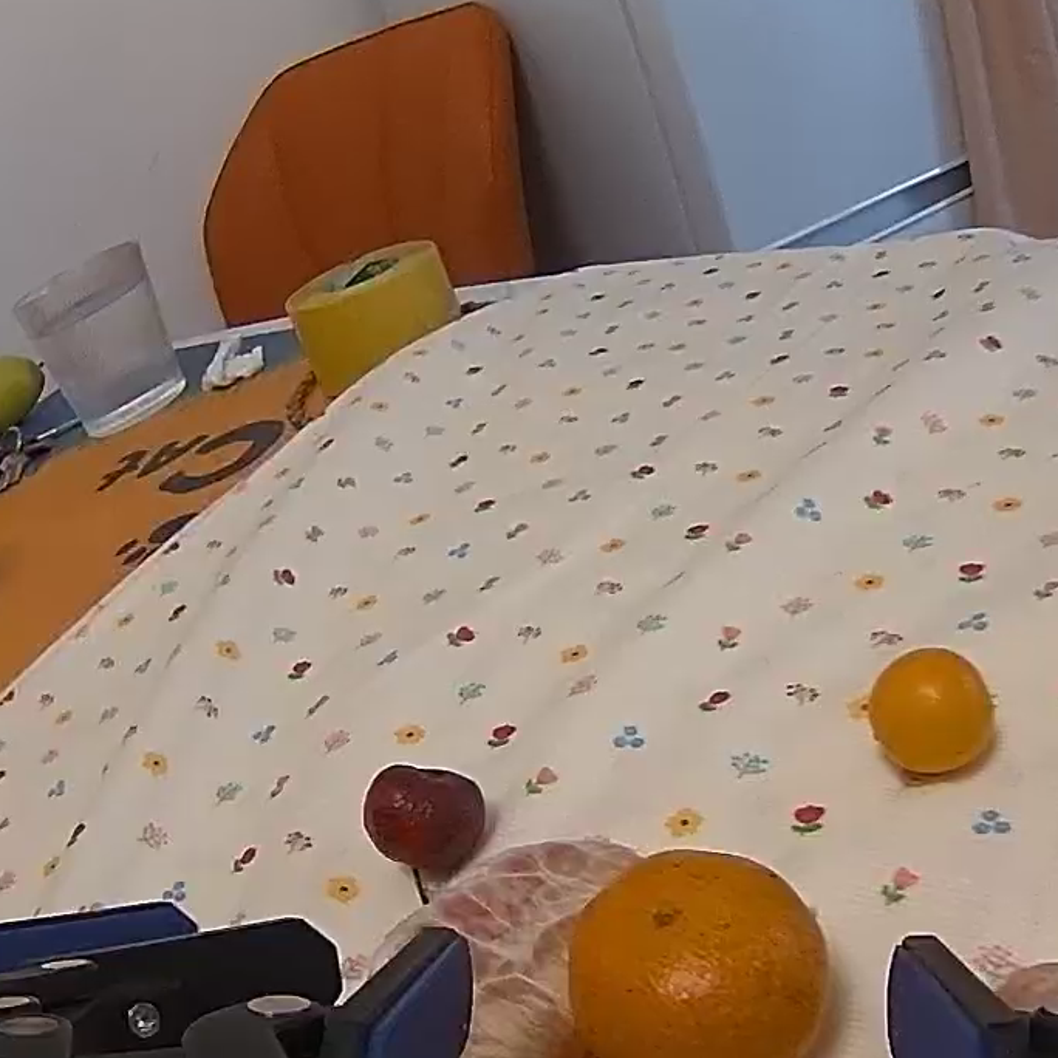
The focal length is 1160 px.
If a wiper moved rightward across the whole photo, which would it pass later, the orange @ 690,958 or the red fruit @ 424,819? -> the orange
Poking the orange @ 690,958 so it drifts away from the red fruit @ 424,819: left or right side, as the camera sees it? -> left
